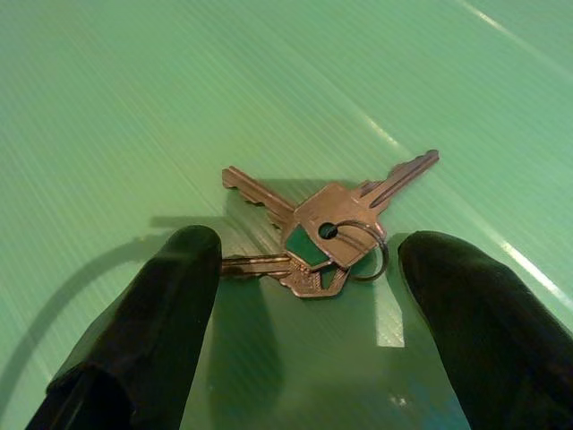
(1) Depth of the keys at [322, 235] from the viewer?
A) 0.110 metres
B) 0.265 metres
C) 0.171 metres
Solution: A
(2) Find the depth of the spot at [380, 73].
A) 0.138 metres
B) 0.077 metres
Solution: A
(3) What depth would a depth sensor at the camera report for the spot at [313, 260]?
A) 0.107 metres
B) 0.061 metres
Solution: A
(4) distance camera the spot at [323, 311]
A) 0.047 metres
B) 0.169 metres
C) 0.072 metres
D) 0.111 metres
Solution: D
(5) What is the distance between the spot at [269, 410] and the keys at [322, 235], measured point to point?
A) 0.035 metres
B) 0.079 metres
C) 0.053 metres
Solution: C
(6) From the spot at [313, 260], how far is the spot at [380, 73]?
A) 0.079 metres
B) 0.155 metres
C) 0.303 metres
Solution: A
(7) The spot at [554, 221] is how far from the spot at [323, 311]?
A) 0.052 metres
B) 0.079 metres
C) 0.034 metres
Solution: B
